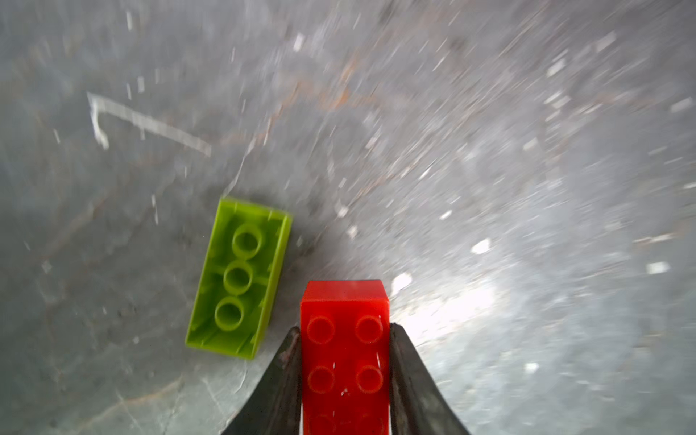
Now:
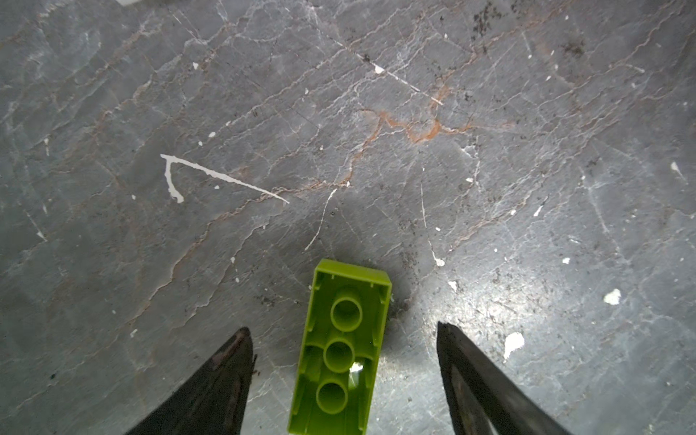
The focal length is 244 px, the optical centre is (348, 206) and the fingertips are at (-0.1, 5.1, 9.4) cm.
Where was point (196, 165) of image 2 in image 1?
[123, 113]
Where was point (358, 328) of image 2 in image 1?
[255, 256]
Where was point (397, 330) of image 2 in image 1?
[303, 270]
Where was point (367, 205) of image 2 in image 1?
[282, 158]
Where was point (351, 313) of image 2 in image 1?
[251, 244]
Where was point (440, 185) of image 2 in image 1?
[346, 146]
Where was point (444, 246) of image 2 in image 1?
[347, 198]
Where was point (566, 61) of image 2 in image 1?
[451, 54]
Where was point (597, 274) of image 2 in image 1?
[469, 227]
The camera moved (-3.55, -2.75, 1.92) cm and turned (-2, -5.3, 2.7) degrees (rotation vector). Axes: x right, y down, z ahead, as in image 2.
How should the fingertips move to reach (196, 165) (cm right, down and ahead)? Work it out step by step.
Same point in image 1: (123, 113)
Lens distortion: small, but non-square pixels can throw off triangulation
Estimated depth: about 12.4 cm
Right of the camera: about -7.7 cm
Down from the camera: about -1.9 cm
From the fingertips = (right, down, depth) - fingertips = (-7.7, -1.9, 12.4) - (-0.1, 5.1, 9.4) = (-7.6, -7.0, 3.0) cm
If I closed now, would that point be between the fingertips? no
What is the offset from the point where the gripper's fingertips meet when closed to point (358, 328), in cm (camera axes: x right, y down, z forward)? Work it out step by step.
Same point in image 1: (255, 256)
Lens distortion: small
Corrected for the turn = (255, 256) rotated by (2, 5.3, -2.7) degrees = (283, 249)
Shift in y = 249 - 328 = -79 px
Pixels from centre = 249 - 206 = 43 px
Depth = (focal length * move down - pixels from centre * move ahead) / shift = (244 * (-2.75) - 43 * 1.92) / (-79) = (-671 - 82.56) / (-79) = -753.56 / (-79) = 9.5 cm
Right of the camera: about 0.4 cm
Down from the camera: about 4.5 cm
From the fingertips = (right, down, depth) - fingertips = (0.4, 4.5, 9.5) - (-0.1, 5.1, 9.4) = (0.5, -0.6, 0.1) cm
If I closed now, would that point be between the fingertips? yes
